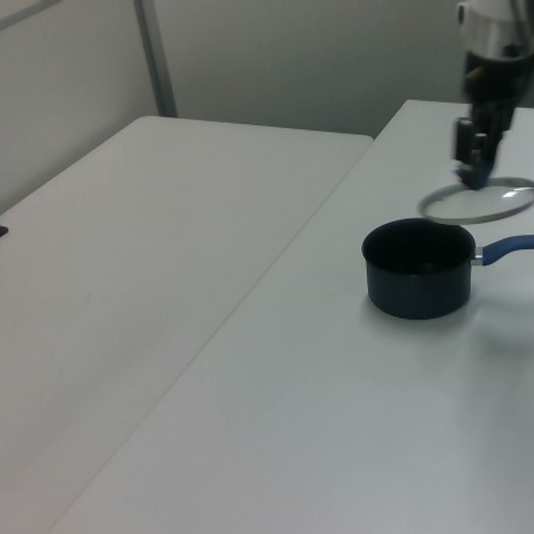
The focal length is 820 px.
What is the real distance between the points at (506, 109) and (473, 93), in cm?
6.1
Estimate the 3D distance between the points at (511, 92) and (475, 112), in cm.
5.1
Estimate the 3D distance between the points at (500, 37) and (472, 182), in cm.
20.1
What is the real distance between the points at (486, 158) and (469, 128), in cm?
13.1
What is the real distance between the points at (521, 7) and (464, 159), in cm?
19.6
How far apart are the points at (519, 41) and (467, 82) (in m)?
0.090
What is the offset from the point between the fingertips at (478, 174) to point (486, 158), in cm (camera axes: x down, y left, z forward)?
-2.5, -1.3, 1.5
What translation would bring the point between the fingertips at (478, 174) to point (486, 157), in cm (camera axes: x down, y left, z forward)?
-2.7, -1.3, 1.4
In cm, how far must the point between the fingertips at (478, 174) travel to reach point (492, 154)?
3.6
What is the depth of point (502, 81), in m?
0.990
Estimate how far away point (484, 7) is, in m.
0.940
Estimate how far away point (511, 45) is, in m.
0.954
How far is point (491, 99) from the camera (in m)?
1.006
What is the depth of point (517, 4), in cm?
92.6
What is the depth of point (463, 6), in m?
1.021
